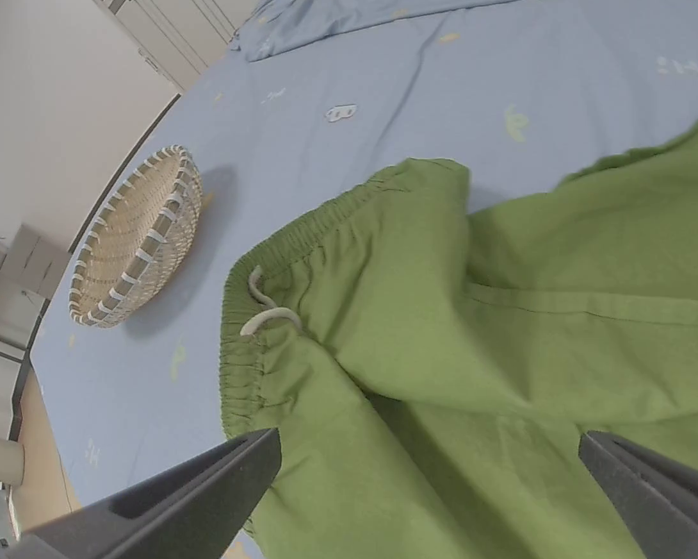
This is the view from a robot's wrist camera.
Please tell me whether pixel (473, 461) or pixel (223, 160) is farther from the camera. Reply in plain English. Answer: In terms of distance to the camera, between pixel (473, 461) and pixel (223, 160) the larger belongs to pixel (223, 160).
Find the real distance, not the image one, between pixel (629, 212) and pixel (623, 465). Reply in plain English. Answer: From pixel (629, 212) to pixel (623, 465) it is 7.5 inches.
How far is pixel (623, 465) from where the picture was taken? Reply in plain English. Answer: The z-distance from the camera to pixel (623, 465) is 2.3 inches.
Find the real distance, not the image one, between pixel (181, 45) and pixel (480, 449). Reply in plain English. Answer: The estimated distance from pixel (480, 449) to pixel (181, 45) is 86.8 inches.
